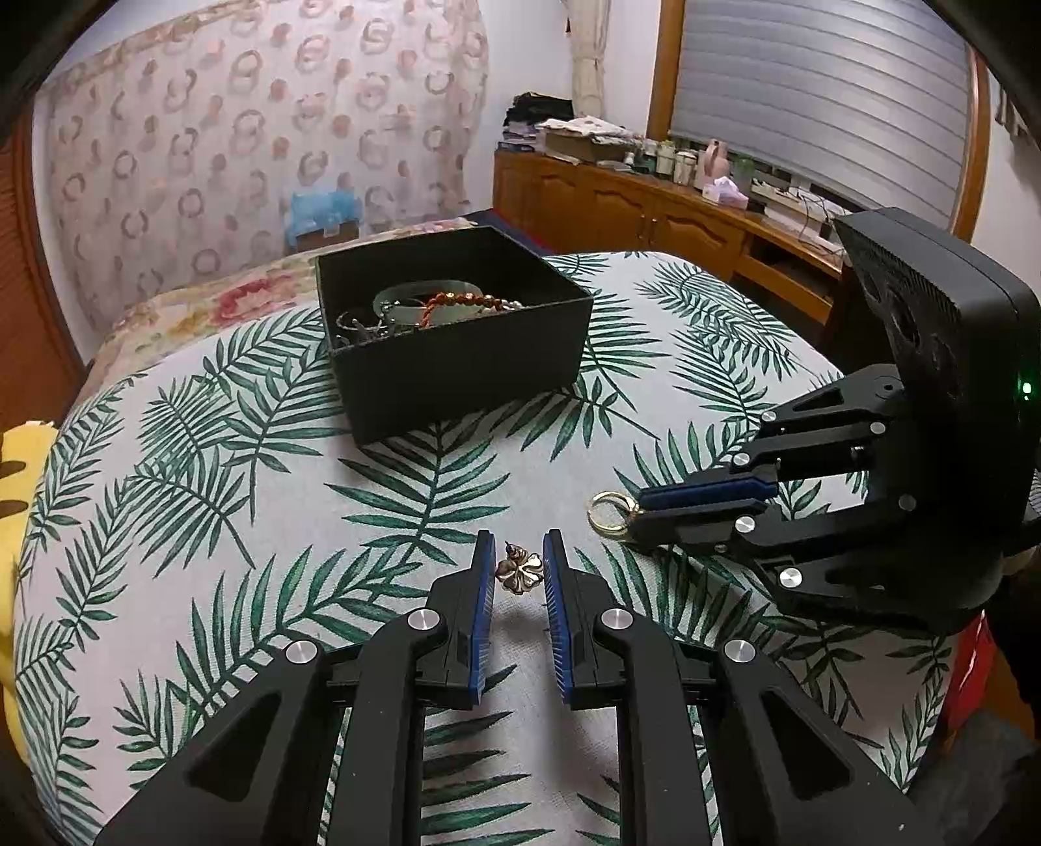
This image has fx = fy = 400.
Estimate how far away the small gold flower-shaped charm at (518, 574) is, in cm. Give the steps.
Actual size ≈ 1.5 cm
Opposite edges: (512, 592), (528, 551)
Apparent size = sqrt((528 - 512)^2 + (592 - 551)^2) = 44 px
Distance = focal length * actual size / apparent size = 400 * 1.5 / 44 = 13.6 cm
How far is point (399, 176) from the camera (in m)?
1.640
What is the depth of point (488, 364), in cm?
18.6
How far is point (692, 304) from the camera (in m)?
0.326
